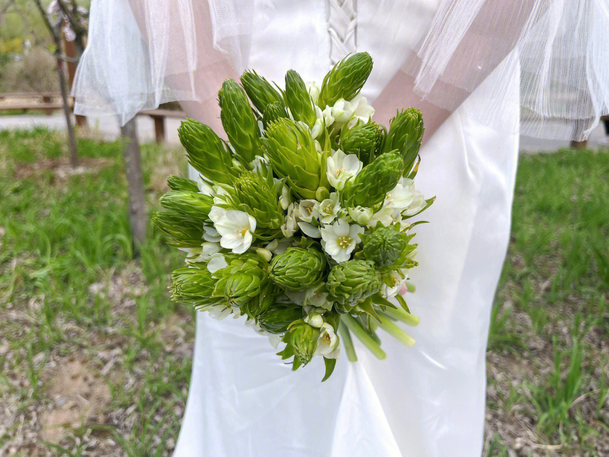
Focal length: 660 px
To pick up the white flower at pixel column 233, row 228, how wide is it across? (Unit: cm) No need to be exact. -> approx. 4 centimetres
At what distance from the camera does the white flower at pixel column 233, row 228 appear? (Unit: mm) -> approx. 508 millimetres
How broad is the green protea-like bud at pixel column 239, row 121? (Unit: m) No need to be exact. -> approx. 0.03 metres
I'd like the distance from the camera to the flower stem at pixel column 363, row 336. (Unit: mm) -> approx. 604 millimetres
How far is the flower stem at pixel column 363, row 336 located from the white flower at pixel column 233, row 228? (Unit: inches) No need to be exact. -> approx. 7 inches
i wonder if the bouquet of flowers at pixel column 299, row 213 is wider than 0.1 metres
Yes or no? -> yes
